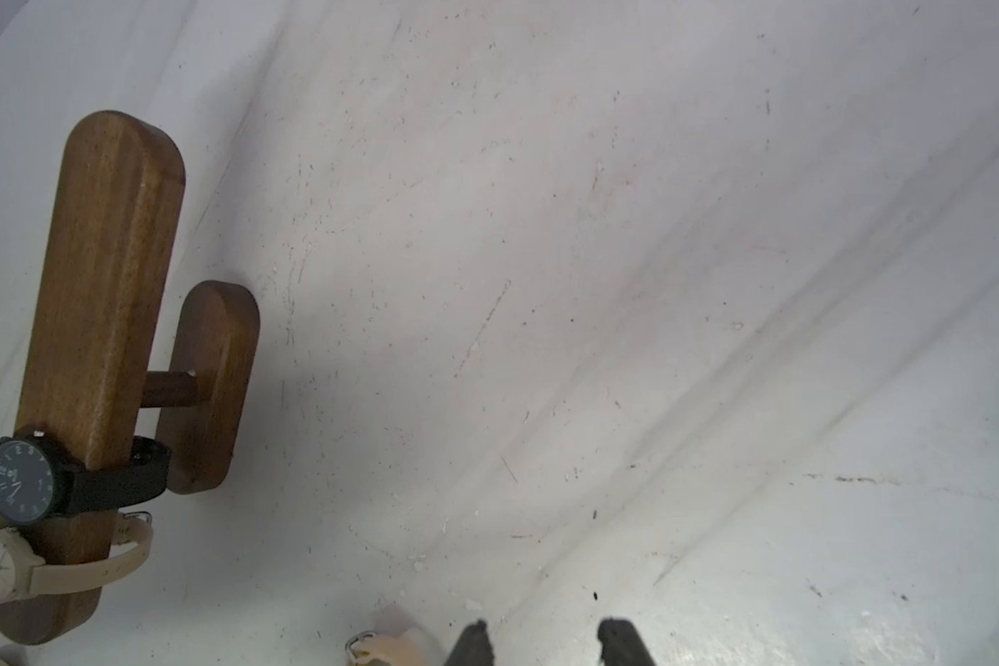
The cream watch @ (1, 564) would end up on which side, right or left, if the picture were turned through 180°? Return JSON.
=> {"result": "right"}
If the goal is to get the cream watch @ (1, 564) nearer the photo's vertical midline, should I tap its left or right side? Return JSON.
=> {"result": "left"}
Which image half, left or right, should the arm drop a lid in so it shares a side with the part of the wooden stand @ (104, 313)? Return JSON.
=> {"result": "left"}
